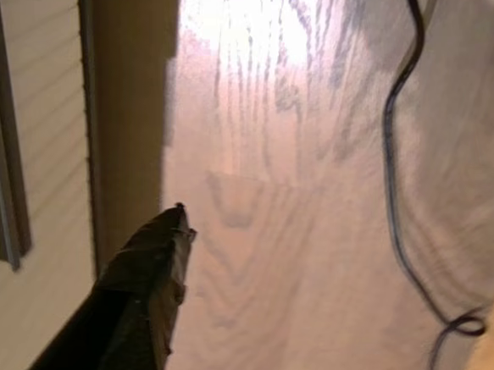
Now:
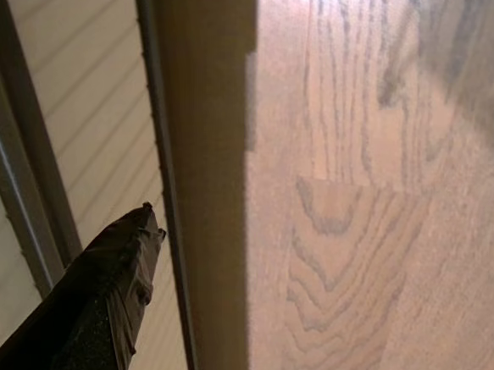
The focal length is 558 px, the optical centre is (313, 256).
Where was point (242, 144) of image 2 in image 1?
[161, 140]
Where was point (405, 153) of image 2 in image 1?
[299, 152]
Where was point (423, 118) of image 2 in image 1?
[313, 122]
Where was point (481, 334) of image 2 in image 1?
[371, 328]
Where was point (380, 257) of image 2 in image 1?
[281, 251]
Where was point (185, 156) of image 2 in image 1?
[109, 149]
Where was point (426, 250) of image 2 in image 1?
[320, 243]
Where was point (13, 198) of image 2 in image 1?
out of view
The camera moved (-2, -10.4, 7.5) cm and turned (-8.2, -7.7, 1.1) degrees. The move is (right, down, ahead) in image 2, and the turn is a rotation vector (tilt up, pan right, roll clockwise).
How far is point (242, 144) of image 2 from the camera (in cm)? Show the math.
Same point in image 1: (161, 140)
Lens distortion: small
Without the rotation = (161, 140) rotated by (8.2, 7.7, -1.1) degrees = (232, 60)
Disparity in y = 60 - 144 = -84 px
Pixels from centre = 60 - 256 = -196 px
Depth = (focal length × move down - pixels from centre × move ahead) / disparity = (558 × (-10.4) - (-196) × 7.5) / (-84) = (-5803.2 - (-1470)) / (-84) = -4333.2 / (-84) = 51.6 cm
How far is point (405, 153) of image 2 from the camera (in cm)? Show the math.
Same point in image 1: (299, 152)
Lens distortion: small
Without the rotation = (299, 152) rotated by (8.2, 7.7, -1.1) degrees = (372, 65)
Disparity in y = 65 - 153 = -88 px
Pixels from centre = 65 - 256 = -191 px
Depth = (focal length × move down - pixels from centre × move ahead) / disparity = (558 × (-10.4) - (-191) × 7.5) / (-88) = (-5803.2 - (-1432.5)) / (-88) = -4370.7 / (-88) = 49.7 cm
